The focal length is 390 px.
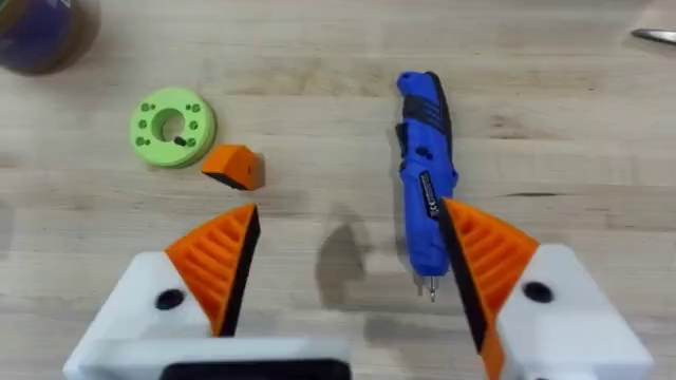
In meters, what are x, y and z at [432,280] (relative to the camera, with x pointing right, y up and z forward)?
(0.088, -0.095, 0.380)

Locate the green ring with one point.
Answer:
(172,129)

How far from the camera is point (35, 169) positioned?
437mm

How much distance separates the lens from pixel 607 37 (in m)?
0.42

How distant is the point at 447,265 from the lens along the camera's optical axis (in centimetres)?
35.4

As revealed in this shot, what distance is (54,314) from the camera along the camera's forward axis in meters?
0.41

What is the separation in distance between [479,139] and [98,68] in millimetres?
443

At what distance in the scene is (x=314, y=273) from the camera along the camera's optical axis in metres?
0.40

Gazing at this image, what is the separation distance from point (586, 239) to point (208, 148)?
1.322 ft

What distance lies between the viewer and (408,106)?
15.24 inches

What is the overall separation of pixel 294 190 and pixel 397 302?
0.16 meters

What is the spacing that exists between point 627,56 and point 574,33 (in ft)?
0.20

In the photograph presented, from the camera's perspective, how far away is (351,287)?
1.278 ft

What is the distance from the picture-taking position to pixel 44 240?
1.384 feet

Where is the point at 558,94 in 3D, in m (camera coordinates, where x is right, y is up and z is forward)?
(0.229, 0.095, 0.410)

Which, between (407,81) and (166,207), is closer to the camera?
(407,81)

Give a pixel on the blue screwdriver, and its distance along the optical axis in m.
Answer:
(424,181), 0.361 m

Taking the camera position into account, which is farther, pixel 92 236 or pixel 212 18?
pixel 212 18

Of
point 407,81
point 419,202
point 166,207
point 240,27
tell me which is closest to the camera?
point 419,202
